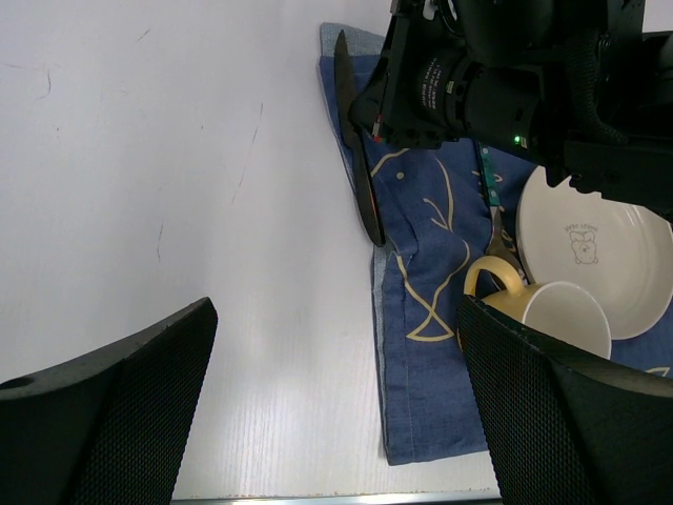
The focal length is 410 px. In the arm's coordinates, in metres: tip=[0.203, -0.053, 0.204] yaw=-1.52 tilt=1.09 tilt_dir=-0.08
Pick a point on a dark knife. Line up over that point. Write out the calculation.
Dark knife: at (344, 79)
Going straight down, the gripper lands at: (277, 322)
Offset right in the picture ≈ 0.053 m
Offset up in the picture ≈ 0.217 m
Picture right, in the arm's axes = (cos(yaw), sin(yaw)) = (cos(-1.52), sin(-1.52)) = (0.051, -0.999)
Picture up, in the arm's axes = (-sin(yaw), cos(yaw)) = (0.999, 0.051)
Move = offset right * picture right + offset up * picture up = 0.053 * (0.051, -0.999) + 0.217 * (0.999, 0.051) = (0.219, -0.042) m
Goal = tip + move = (0.203, -0.053) + (0.219, -0.042) = (0.422, -0.095) m
Length of the move = sqrt(0.219^2 + (-0.042)^2) = 0.223 m
Lined up to begin with (within 0.02 m)? 0.223 >= 0.02, so no
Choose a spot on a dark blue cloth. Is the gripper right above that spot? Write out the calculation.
Dark blue cloth: at (435, 216)
Going straight down, the gripper lands at: (277, 322)
Offset right in the picture ≈ 0.129 m
Offset up in the picture ≈ 0.090 m
Picture right, in the arm's axes = (cos(yaw), sin(yaw)) = (cos(-1.52), sin(-1.52)) = (0.051, -0.999)
Picture up, in the arm's axes = (-sin(yaw), cos(yaw)) = (0.999, 0.051)
Move = offset right * picture right + offset up * picture up = 0.129 * (0.051, -0.999) + 0.090 * (0.999, 0.051) = (0.096, -0.124) m
Goal = tip + move = (0.203, -0.053) + (0.096, -0.124) = (0.299, -0.177) m
Length of the move = sqrt(0.096^2 + (-0.124)^2) = 0.157 m
Lined up (within 0.02 m)? 0.157 >= 0.02, so no
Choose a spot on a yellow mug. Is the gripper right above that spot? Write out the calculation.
Yellow mug: at (559, 309)
Going straight down, the gripper lands at: (277, 322)
Offset right in the picture ≈ 0.211 m
Offset up in the picture ≈ 0.008 m
Picture right, in the arm's axes = (cos(yaw), sin(yaw)) = (cos(-1.52), sin(-1.52)) = (0.051, -0.999)
Picture up, in the arm's axes = (-sin(yaw), cos(yaw)) = (0.999, 0.051)
Move = offset right * picture right + offset up * picture up = 0.211 * (0.051, -0.999) + 0.008 * (0.999, 0.051) = (0.019, -0.210) m
Goal = tip + move = (0.203, -0.053) + (0.019, -0.210) = (0.222, -0.263) m
Length of the move = sqrt(0.019^2 + (-0.210)^2) = 0.211 m
Lined up (within 0.02 m)? 0.211 >= 0.02, so no
